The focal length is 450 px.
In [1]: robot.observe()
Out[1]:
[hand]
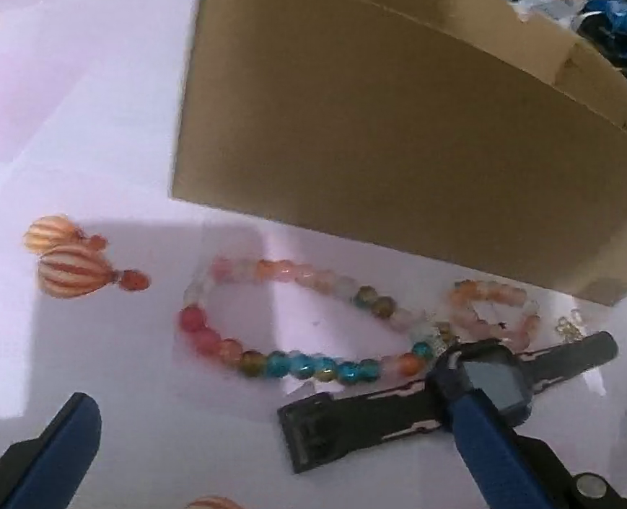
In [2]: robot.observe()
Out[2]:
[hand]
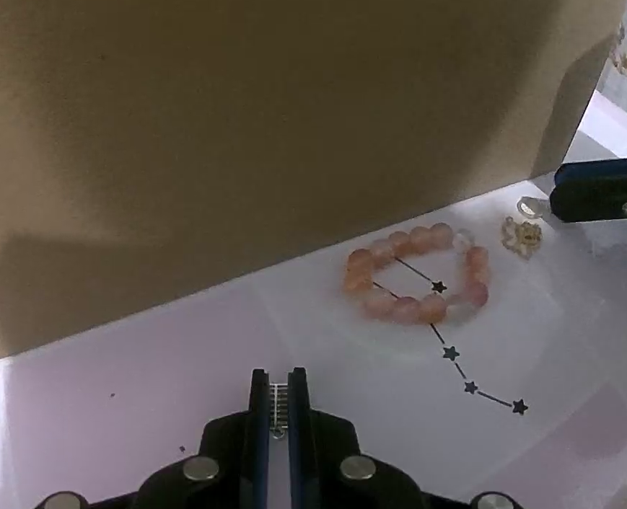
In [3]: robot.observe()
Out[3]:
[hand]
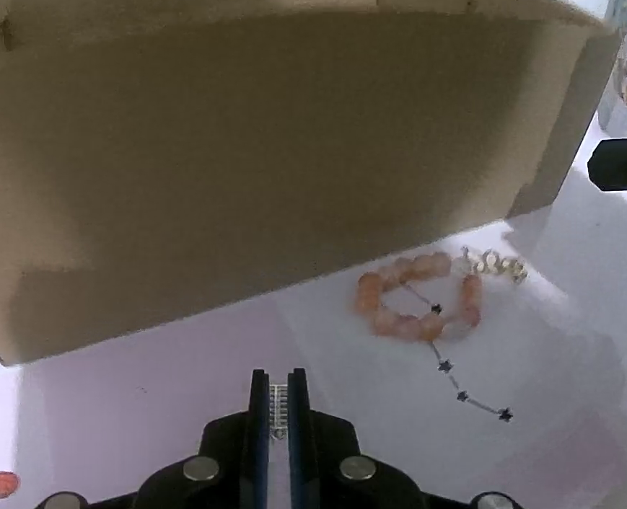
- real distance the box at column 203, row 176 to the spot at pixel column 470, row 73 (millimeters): 96
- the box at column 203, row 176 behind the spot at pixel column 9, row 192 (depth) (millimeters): 27
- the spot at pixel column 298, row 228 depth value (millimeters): 158
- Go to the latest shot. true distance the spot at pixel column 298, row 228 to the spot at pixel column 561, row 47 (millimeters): 132
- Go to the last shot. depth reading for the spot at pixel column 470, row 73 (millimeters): 138
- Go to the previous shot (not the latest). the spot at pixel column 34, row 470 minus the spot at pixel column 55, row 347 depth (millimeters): -29
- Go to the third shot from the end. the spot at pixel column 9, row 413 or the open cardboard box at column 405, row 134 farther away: open cardboard box at column 405, row 134
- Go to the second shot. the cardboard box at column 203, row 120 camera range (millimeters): 102
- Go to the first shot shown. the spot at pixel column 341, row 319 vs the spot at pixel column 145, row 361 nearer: spot at pixel column 145, row 361
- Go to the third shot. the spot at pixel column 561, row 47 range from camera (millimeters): 146
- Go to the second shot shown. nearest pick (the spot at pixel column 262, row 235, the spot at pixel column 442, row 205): spot at pixel column 262, row 235
